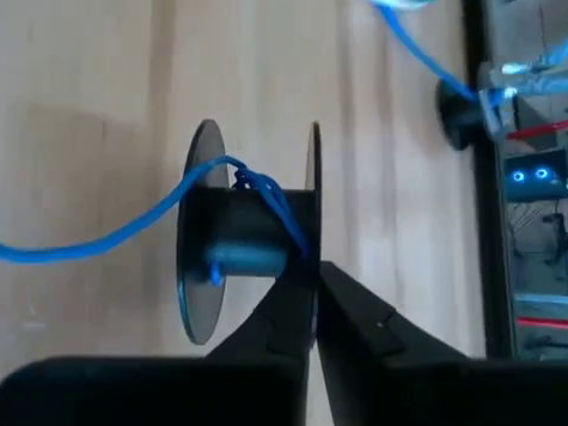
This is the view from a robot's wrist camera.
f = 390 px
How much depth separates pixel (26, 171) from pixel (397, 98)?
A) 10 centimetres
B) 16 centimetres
B) 16 centimetres
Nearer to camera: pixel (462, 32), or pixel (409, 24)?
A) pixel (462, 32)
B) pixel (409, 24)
B) pixel (409, 24)
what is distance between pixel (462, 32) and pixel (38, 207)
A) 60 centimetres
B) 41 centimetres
B) 41 centimetres
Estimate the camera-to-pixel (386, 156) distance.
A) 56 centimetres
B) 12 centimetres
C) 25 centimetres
C) 25 centimetres
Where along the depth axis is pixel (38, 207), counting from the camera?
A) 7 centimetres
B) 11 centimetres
B) 11 centimetres
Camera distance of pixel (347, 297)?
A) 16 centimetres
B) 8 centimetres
B) 8 centimetres
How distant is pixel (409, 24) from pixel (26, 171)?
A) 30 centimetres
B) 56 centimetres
A) 30 centimetres
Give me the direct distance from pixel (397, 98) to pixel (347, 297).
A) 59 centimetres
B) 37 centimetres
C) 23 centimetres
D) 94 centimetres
C) 23 centimetres
